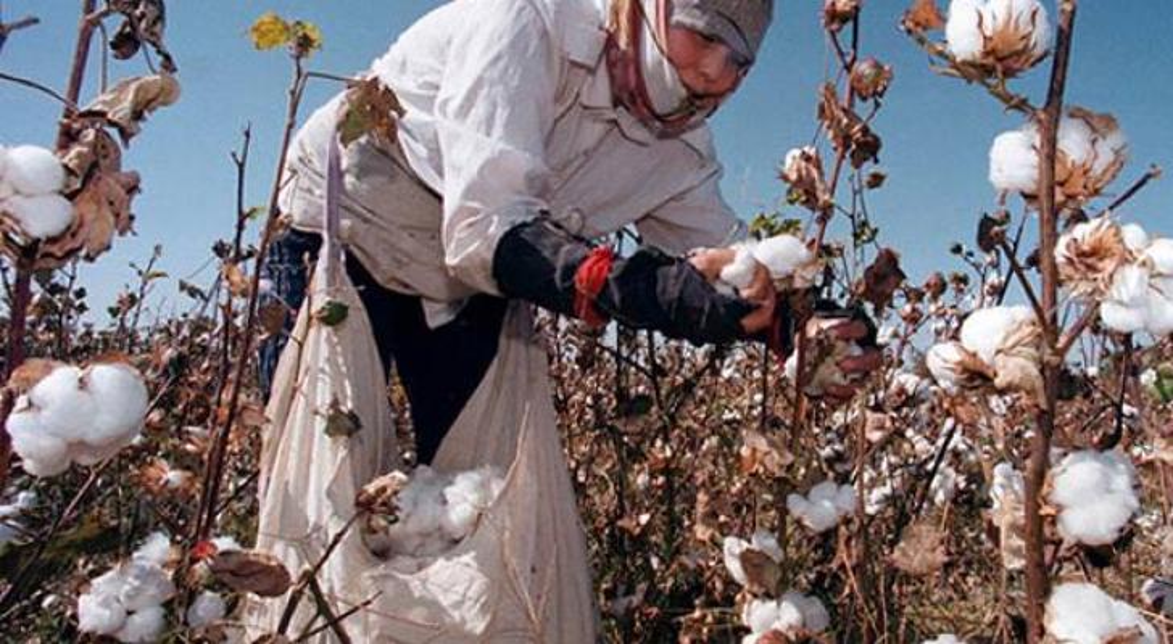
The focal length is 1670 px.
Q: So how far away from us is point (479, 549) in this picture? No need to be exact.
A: approximately 1.9 m
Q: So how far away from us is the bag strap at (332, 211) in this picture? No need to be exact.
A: approximately 2.0 m
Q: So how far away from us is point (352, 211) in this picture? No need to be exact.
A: approximately 2.1 m
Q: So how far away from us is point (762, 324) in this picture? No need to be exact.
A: approximately 1.7 m
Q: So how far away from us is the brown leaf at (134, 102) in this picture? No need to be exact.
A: approximately 1.3 m
